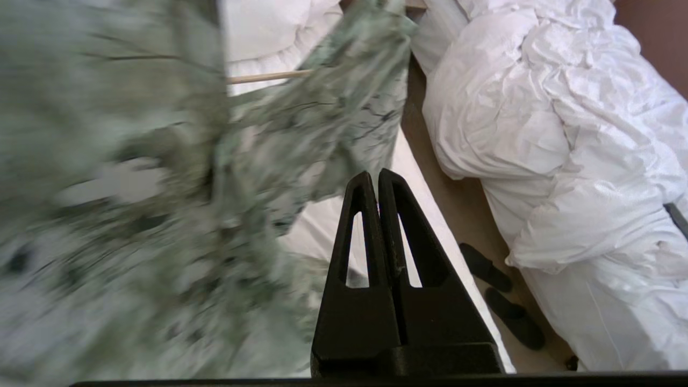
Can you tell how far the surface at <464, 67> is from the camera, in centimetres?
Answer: 121.0 cm
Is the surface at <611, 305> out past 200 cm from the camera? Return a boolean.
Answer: False
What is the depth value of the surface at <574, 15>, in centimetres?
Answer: 133.5 cm
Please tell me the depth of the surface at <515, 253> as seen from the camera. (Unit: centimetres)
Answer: 101.9 cm
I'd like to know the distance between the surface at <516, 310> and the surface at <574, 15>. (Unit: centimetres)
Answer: 116.5 cm
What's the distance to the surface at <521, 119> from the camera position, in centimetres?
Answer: 108.1 cm
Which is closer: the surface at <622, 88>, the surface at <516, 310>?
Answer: The surface at <622, 88>
